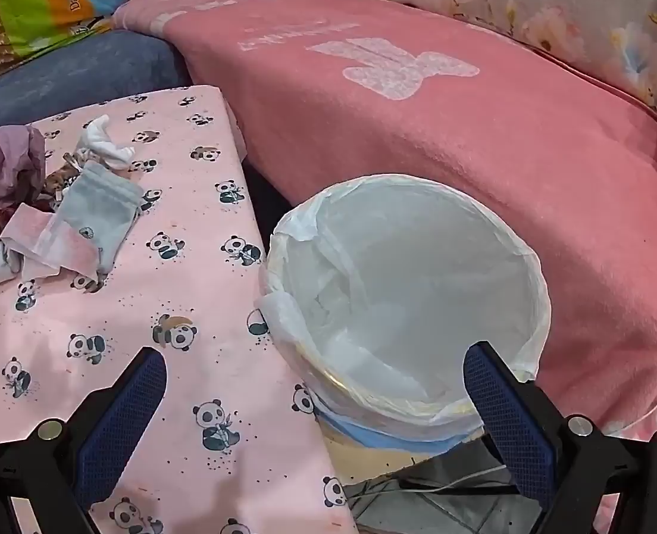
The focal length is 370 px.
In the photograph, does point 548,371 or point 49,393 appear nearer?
point 49,393

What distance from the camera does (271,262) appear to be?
280 millimetres

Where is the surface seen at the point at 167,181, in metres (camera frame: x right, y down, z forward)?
(-0.170, -0.090, 0.357)

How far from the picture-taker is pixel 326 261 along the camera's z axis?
38.0 cm

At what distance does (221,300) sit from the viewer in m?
0.273

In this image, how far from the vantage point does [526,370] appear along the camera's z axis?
0.235 meters

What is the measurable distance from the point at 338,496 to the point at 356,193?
26.8cm

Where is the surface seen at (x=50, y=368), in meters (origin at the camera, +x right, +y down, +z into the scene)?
(-0.211, 0.081, 0.216)

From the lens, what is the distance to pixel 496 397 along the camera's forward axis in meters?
0.085

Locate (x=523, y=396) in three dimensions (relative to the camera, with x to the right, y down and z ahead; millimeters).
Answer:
(47, 32, 77)

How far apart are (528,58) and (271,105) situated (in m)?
0.611

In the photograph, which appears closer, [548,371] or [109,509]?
[109,509]

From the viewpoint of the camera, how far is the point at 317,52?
51.3 centimetres

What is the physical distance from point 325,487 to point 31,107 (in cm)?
81.9

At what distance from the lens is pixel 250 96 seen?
55.8 cm

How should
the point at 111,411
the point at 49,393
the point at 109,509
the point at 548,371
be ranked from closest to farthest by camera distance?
the point at 111,411, the point at 109,509, the point at 49,393, the point at 548,371

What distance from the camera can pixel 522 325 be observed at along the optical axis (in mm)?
298

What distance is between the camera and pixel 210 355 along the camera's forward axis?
24.4cm

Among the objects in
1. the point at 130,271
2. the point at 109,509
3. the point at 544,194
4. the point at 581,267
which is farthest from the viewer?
the point at 544,194

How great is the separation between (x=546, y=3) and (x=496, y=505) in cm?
129.5

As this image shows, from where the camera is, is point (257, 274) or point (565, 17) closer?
point (257, 274)

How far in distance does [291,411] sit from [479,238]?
256 millimetres

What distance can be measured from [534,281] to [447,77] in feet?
1.215
